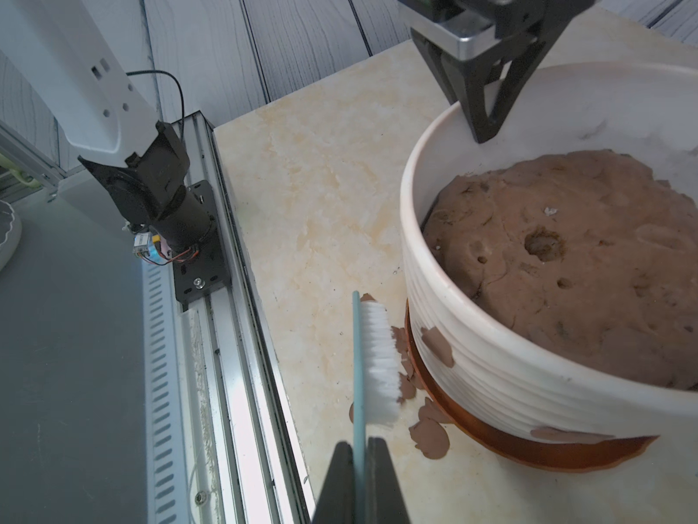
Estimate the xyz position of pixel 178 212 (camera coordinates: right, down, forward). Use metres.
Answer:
(-0.210, -0.056, 0.367)

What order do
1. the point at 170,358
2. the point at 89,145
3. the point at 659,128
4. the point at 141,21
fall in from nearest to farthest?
the point at 659,128
the point at 89,145
the point at 170,358
the point at 141,21

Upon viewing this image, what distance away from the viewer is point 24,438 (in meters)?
0.323

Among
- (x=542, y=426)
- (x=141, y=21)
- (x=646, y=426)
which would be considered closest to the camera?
(x=646, y=426)

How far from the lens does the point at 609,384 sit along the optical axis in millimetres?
95

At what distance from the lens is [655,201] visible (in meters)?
0.184

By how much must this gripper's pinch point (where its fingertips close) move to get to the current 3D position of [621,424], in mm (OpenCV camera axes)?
(103, 4, 15)

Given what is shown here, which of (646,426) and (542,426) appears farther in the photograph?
(542,426)

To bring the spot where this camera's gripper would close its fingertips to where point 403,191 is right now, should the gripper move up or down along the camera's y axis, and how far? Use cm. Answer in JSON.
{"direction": "up", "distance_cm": 9.1}

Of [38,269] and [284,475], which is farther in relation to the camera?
[38,269]

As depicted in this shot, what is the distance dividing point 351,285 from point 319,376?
0.320 feet

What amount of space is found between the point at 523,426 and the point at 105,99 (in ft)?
1.269

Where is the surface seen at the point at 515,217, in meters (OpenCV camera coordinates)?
(0.112, -0.028, 0.197)

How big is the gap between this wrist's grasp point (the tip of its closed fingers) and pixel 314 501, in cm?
20.4

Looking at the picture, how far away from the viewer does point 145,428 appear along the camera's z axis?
0.303 m

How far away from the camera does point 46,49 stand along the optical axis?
23.1cm

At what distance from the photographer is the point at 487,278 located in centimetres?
18.0

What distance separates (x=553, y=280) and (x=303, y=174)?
0.360 metres

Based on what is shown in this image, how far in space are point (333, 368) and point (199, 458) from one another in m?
0.149

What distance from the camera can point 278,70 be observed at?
59.4cm

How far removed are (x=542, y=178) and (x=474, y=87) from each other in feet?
0.282

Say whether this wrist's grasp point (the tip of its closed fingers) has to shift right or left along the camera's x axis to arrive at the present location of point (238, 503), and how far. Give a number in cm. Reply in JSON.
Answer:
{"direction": "left", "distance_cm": 10.0}

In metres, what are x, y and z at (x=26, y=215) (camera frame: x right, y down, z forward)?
(-0.578, -0.077, 0.539)

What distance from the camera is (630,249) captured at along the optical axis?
169mm

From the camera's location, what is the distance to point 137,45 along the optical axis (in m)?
0.532

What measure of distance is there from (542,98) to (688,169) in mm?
103

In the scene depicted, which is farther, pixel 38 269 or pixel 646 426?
pixel 38 269
